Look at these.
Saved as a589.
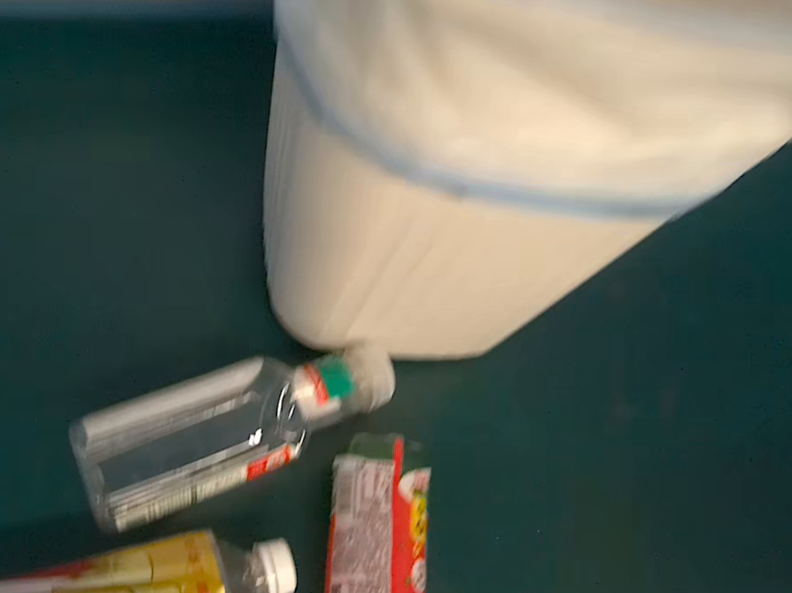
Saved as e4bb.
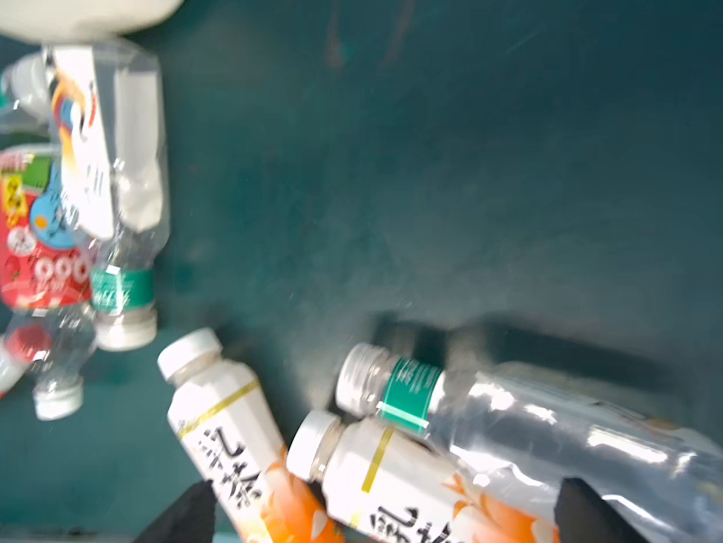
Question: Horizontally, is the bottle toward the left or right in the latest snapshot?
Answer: Left

